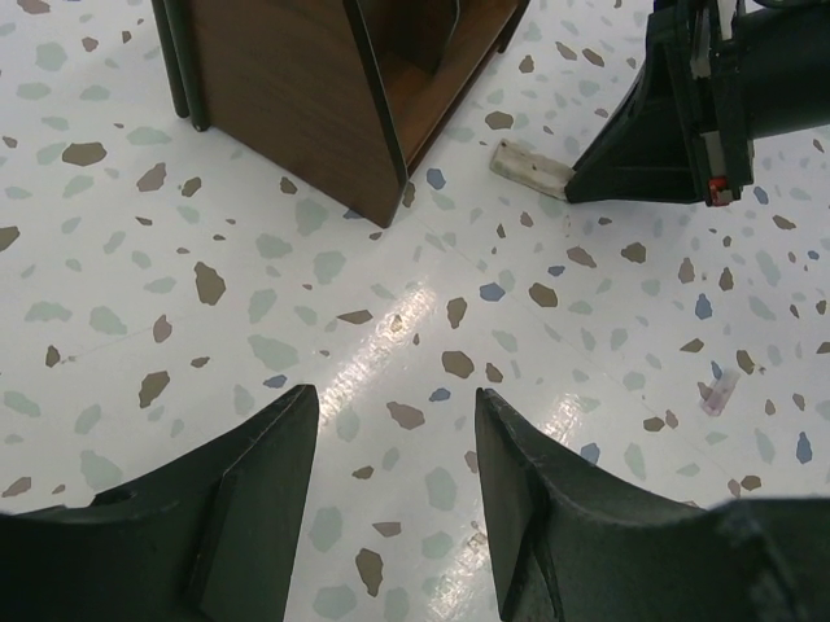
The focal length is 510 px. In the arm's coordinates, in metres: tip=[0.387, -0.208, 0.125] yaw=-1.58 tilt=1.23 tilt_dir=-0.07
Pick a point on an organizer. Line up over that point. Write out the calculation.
Organizer: at (341, 90)
Where the gripper would land: (364, 448)
Error right in the image ≈ -0.024 m
Error up in the image ≈ 0.139 m
Image right, in the arm's axes = (cos(yaw), sin(yaw)) = (cos(-1.58), sin(-1.58)) = (-0.009, -1.000)
Image up, in the arm's axes = (-sin(yaw), cos(yaw)) = (1.000, -0.009)
Move = error right × image right + error up × image up = -0.024 × (-0.009, -1.000) + 0.139 × (1.000, -0.009) = (0.139, 0.023) m
New position = tip + move = (0.387, -0.208) + (0.139, 0.023) = (0.526, -0.185) m
Length of the move = √(0.139² + 0.023²) = 0.141 m
Lined up before the move (within 0.02 m)? 0.141 ≥ 0.02, so no
